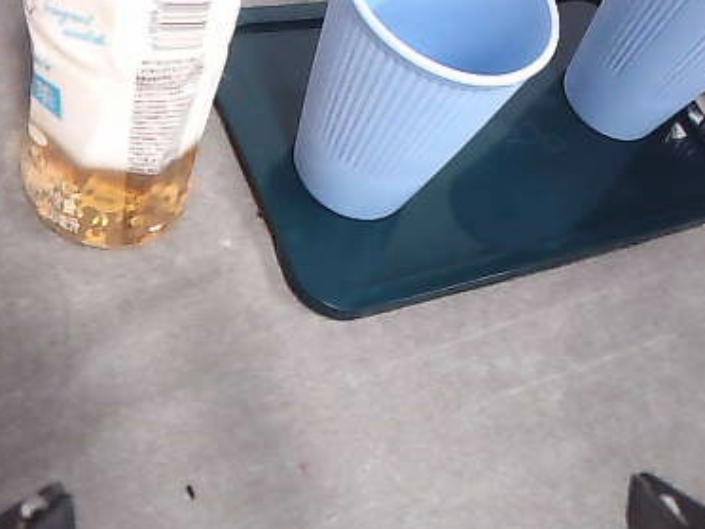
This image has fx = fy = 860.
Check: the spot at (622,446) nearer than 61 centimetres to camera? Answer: Yes.
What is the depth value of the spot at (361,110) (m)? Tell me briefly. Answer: The depth of the spot at (361,110) is 0.322 metres.
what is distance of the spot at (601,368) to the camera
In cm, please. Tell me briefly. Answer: The distance between the lens and the spot at (601,368) is 40.4 centimetres.
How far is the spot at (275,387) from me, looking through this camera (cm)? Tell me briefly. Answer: The spot at (275,387) sits 34.9 centimetres from the camera.
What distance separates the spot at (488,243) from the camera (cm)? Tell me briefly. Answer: From the lens, the spot at (488,243) is about 41.2 centimetres away.
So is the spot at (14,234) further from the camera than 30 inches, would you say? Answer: No.
